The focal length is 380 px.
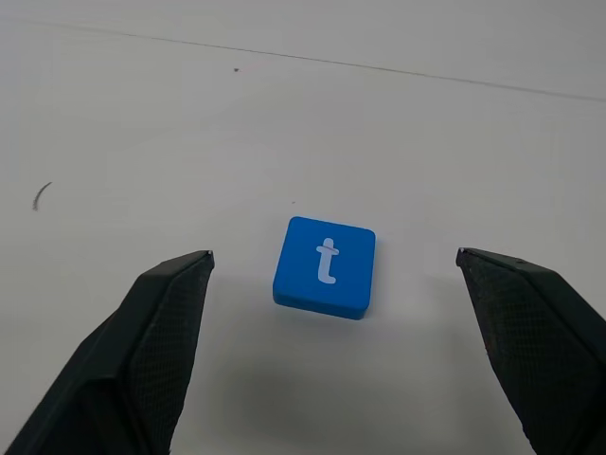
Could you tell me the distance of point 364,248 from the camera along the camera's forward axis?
119mm

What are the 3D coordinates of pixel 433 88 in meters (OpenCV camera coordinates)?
(0.073, -0.075, 0.201)

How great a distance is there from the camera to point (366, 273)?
4.52 inches

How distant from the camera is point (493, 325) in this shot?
0.09 metres

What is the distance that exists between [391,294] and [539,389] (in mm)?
57

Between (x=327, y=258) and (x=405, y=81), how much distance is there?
0.14 metres

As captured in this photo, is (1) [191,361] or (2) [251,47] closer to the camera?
(1) [191,361]

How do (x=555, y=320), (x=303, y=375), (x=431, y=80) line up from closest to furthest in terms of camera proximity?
(x=555, y=320) → (x=303, y=375) → (x=431, y=80)

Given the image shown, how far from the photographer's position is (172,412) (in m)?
0.07

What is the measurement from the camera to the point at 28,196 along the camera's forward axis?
0.470 feet

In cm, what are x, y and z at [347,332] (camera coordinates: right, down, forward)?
(1.6, 3.3, 11.6)

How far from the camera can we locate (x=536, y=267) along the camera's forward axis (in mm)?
78

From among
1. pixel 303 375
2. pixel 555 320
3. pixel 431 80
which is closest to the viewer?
pixel 555 320

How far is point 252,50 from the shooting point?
214 millimetres

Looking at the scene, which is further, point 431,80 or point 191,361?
point 431,80

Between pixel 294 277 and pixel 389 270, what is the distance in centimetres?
3.6

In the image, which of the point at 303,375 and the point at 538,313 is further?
the point at 303,375

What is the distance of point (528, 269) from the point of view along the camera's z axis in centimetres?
7.7

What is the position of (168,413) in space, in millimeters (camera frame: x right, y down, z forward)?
(-25, 35, 70)

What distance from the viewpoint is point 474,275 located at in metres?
0.10

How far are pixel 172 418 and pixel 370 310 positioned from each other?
0.225 ft

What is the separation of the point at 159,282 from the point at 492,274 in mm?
74
